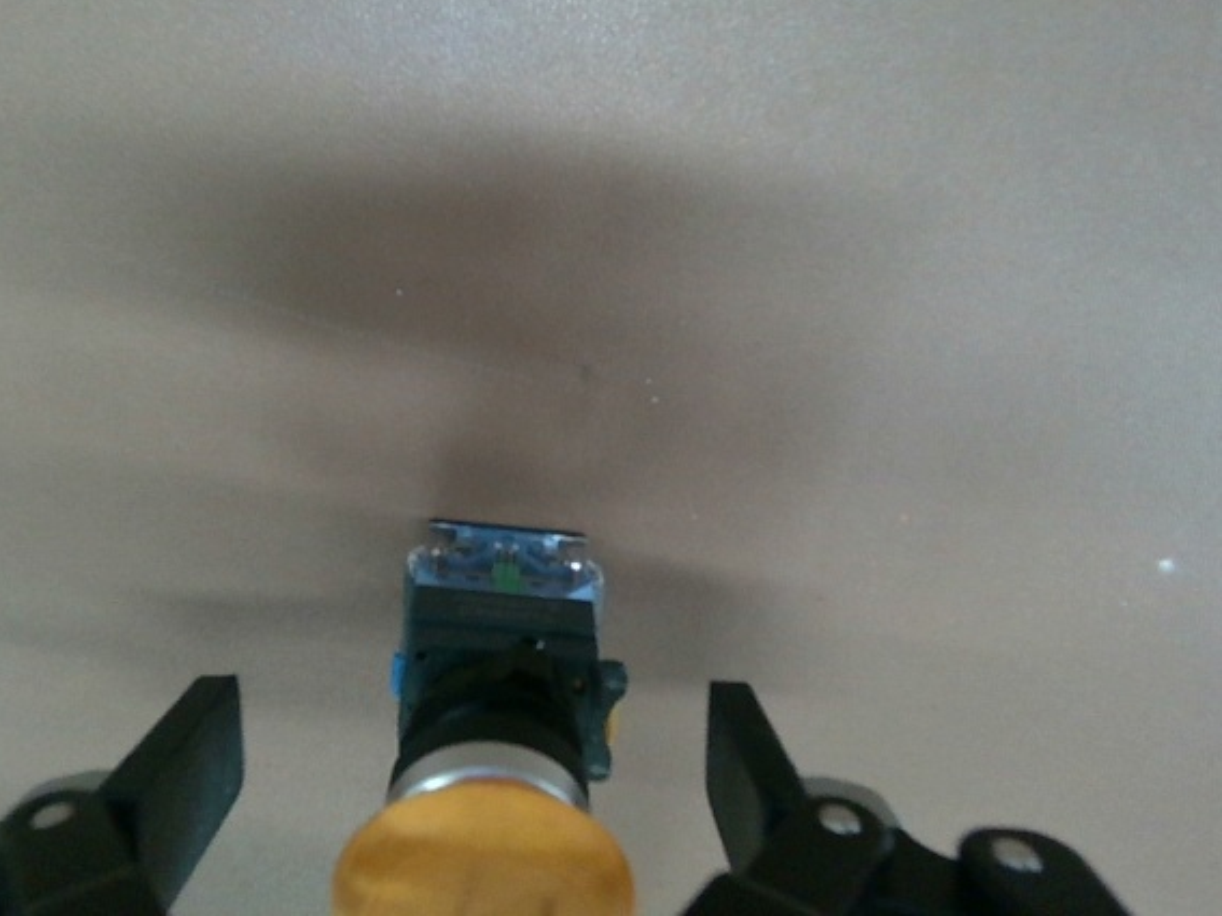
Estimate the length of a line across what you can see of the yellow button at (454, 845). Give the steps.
True span ≈ 3.3 cm
Endpoints: (345, 845), (619, 845)
Span in pixels = 619 − 345 = 274 px
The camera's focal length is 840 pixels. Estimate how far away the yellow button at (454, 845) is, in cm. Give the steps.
Distance from the camera = focal length × true span / span in pixels = 840 × 3.3 / 274 = 10.1 cm
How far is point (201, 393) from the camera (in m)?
0.157
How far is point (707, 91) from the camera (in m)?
0.142
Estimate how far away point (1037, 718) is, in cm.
18.6
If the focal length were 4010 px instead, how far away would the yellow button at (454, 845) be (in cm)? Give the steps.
Distance from the camera = focal length × true span / span in pixels = 4010 × 3.3 / 274 = 48.3 cm
